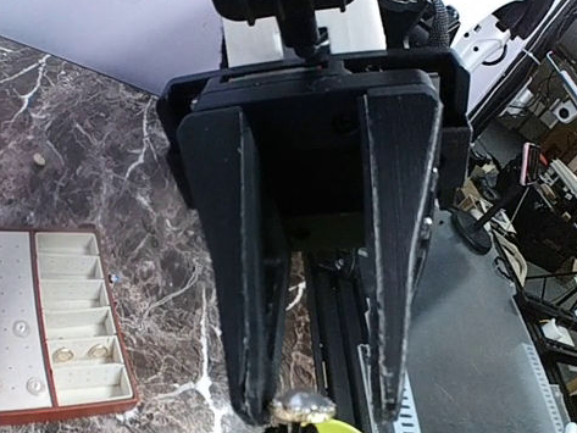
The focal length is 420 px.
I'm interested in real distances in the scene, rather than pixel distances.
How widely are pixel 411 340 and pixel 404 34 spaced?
0.40 meters

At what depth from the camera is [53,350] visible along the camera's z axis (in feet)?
0.81

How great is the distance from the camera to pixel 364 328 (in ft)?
1.53

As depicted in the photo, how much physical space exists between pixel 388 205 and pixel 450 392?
0.46m

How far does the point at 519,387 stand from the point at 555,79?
549mm

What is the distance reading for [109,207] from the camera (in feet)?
1.29

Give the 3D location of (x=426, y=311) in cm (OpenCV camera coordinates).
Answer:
(19.2, 13.2, 55.2)

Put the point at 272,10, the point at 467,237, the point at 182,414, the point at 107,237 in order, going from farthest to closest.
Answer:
the point at 467,237, the point at 107,237, the point at 182,414, the point at 272,10

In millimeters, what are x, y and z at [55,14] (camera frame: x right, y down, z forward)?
(-367, -321, 538)

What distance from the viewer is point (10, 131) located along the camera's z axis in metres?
0.38

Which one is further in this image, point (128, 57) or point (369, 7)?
point (128, 57)

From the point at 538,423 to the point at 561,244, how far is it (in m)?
3.03

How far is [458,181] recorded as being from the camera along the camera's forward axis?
0.15m

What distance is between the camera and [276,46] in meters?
0.13

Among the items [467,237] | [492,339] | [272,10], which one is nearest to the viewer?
[272,10]

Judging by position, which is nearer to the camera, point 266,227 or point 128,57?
point 266,227

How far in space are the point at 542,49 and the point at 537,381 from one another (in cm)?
57.3

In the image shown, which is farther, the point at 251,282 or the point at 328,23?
the point at 328,23

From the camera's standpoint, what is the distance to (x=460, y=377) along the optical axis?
48.9cm

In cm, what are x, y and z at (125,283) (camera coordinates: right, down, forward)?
(-14.3, 5.8, 34.4)

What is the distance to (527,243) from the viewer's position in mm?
2961

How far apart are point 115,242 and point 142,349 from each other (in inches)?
4.36

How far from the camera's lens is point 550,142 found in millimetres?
3862
